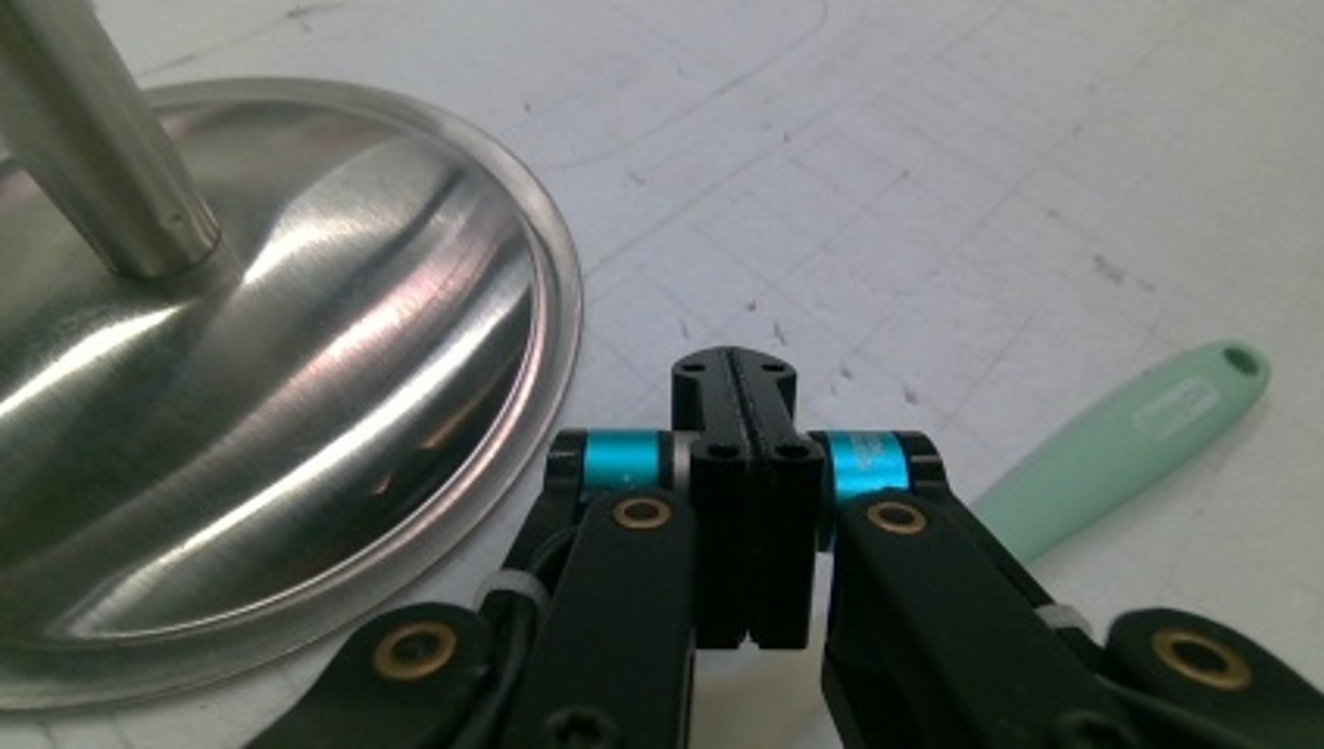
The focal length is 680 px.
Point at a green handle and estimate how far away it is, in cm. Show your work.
Pixel: (1150, 425)
Edges: (1100, 405), (1149, 481)
Span in the image = √((1149 − 1100)² + (481 − 405)²) = 90 px
Real span ≈ 1.8 cm
Distance = focal length × real span ÷ span in the image = 680 × 1.8 ÷ 90 = 13.6 cm
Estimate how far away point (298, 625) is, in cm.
10.6
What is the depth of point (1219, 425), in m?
0.14
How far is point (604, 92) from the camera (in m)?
0.19
